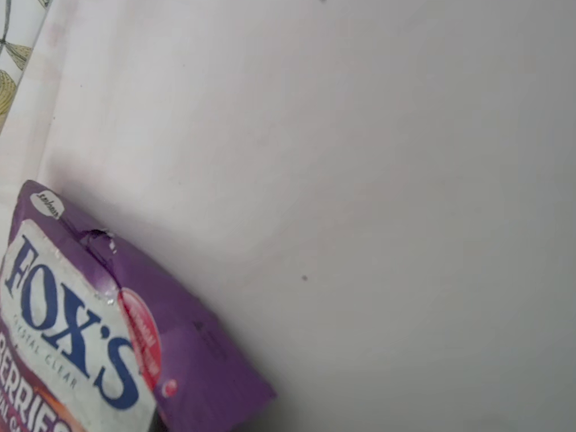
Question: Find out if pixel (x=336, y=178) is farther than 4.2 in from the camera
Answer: No.

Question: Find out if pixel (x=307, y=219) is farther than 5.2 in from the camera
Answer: No.

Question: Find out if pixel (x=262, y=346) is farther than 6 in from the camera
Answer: No.

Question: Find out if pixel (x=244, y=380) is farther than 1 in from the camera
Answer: Yes.

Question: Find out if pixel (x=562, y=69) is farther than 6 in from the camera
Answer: No.

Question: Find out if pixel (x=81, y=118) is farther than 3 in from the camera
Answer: Yes.

